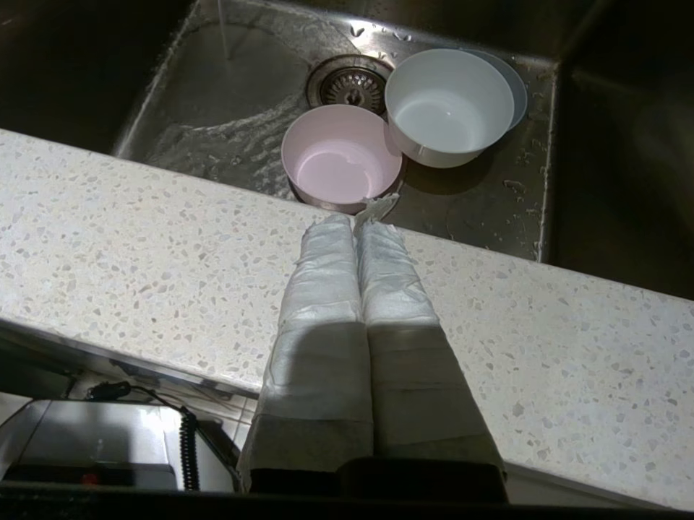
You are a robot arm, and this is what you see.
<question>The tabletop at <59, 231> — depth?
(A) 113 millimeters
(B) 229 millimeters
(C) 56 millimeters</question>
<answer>B</answer>
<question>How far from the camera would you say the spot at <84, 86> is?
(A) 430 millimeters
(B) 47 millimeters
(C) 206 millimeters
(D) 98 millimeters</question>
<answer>A</answer>
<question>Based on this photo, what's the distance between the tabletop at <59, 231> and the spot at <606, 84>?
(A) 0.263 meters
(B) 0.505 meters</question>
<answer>B</answer>
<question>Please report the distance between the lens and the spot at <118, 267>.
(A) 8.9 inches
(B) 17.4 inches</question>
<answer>A</answer>
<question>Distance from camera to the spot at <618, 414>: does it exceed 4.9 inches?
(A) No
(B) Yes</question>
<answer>B</answer>
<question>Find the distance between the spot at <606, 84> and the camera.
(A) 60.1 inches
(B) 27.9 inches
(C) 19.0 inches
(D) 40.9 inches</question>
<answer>C</answer>
